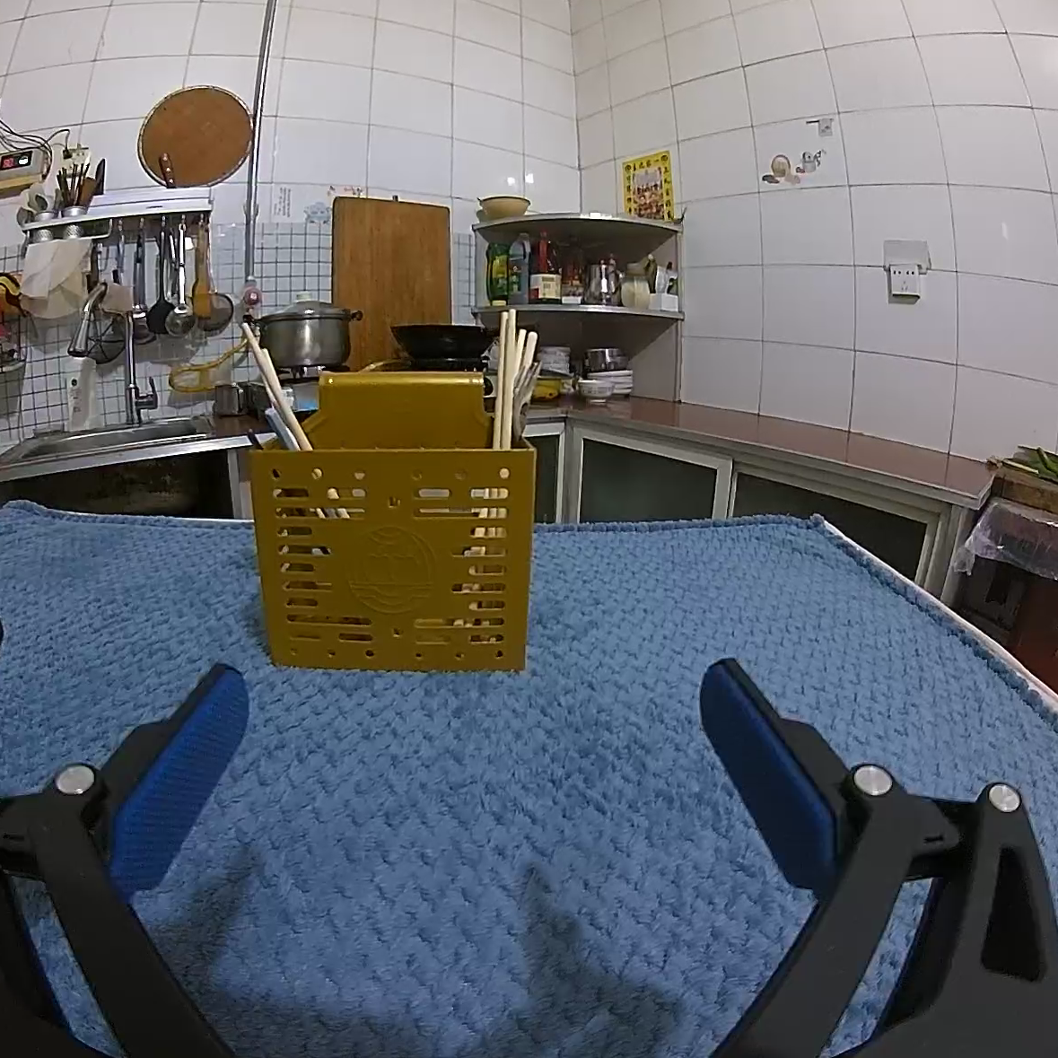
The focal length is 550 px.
Considering the gripper fingers open to 400 millimeters, is the yellow perforated utensil holder at [391, 558] too wide to fit between them?
[1] Yes
[2] No
2
The blue towel at [422, 875] is the goal; which way does the yellow perforated utensil holder at [391, 558] move relative to the camera: farther or closer?
[1] closer
[2] farther
1
The direction from the yellow perforated utensil holder at [391, 558] to the blue towel at [422, 875] in the image: down or up?
[1] down
[2] up
1
